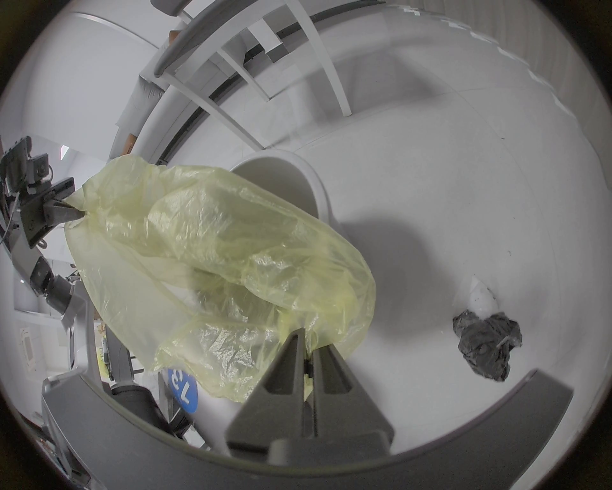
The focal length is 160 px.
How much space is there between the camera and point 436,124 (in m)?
0.288

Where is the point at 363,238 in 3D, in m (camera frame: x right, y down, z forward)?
(0.125, -0.014, 0.344)

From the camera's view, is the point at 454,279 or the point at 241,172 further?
the point at 454,279

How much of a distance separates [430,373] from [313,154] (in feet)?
1.993

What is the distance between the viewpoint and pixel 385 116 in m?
0.357

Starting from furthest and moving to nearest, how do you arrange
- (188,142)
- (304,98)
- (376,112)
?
(188,142) > (304,98) > (376,112)

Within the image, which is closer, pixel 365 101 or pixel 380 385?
pixel 380 385

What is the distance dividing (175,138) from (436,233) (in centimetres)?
211.2

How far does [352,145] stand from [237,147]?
537 millimetres

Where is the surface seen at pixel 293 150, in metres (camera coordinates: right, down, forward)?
(-0.039, -0.307, 0.487)

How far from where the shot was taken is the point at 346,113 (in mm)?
404

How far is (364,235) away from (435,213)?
15.8 cm

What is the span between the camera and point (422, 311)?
26.2cm

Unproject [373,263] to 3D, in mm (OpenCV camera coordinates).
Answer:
(141, 37, 326)

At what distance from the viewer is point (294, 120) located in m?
0.516

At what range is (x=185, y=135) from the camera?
1223 mm

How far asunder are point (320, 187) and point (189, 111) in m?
1.567

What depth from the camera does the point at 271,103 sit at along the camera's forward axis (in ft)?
2.030

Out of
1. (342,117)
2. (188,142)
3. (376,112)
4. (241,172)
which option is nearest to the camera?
(241,172)

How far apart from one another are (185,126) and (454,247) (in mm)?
2045

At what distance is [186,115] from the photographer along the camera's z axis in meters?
0.922

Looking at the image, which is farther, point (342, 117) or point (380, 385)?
point (342, 117)

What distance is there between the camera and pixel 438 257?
265 millimetres
